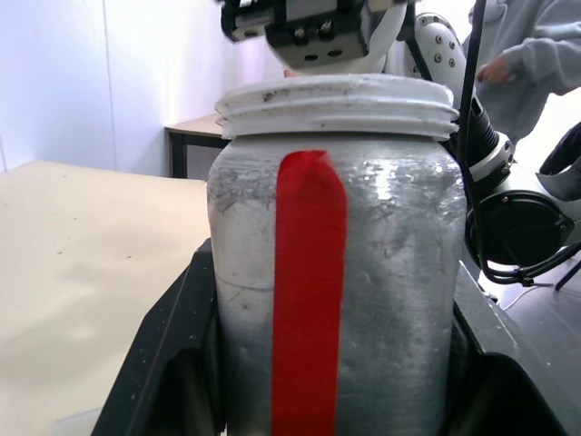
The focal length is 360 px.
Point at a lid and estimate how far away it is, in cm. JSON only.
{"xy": [374, 104], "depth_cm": 5.7}
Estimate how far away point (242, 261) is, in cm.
5.9
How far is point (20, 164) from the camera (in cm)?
70.9
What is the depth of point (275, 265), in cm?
5.7
